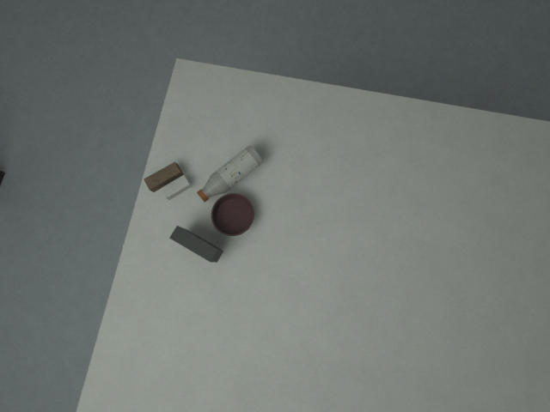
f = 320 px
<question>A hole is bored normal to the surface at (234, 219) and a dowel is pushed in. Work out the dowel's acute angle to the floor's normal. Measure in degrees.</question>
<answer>0</answer>
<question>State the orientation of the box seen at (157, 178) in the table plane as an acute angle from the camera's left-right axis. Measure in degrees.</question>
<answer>31</answer>
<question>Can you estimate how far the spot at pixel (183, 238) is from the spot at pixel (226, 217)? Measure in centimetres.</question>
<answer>12.0</answer>
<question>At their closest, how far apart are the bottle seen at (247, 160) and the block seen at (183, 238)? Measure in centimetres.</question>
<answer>7.6</answer>
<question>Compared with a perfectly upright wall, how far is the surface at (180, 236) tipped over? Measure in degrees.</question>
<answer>90</answer>
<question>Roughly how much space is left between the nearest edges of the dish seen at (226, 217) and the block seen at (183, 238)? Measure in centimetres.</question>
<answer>3.3</answer>
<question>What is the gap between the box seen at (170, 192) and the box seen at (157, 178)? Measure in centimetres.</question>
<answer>0.7</answer>
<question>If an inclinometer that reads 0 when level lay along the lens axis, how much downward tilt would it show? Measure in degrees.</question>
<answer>79</answer>
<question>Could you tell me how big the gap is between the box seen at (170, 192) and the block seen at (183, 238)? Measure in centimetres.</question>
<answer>8.6</answer>
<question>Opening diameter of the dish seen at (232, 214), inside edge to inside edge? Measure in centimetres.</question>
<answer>9.3</answer>
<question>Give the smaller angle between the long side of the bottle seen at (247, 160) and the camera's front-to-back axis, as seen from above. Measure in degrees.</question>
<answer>55</answer>
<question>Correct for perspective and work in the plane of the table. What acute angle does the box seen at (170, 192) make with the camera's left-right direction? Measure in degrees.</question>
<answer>32</answer>
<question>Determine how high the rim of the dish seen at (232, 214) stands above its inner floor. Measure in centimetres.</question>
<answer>2.4</answer>
